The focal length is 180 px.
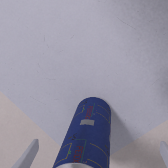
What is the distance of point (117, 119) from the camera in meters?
0.27

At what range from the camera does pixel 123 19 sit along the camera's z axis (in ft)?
0.71

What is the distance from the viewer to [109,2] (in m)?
0.21

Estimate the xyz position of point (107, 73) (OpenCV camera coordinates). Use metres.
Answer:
(0.033, -0.015, 0.247)

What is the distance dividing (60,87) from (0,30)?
114 mm

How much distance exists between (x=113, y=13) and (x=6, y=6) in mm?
141

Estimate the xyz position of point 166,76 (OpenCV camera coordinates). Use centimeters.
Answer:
(11.5, -1.0, 23.5)

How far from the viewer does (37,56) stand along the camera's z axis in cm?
25.5

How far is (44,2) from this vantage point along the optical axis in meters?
0.23

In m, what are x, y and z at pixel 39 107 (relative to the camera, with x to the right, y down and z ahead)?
(-0.070, 0.037, 0.286)

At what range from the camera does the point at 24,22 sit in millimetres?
240

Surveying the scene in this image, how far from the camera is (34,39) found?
9.71 inches

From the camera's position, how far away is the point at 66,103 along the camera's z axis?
275 millimetres

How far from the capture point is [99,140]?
0.576 ft
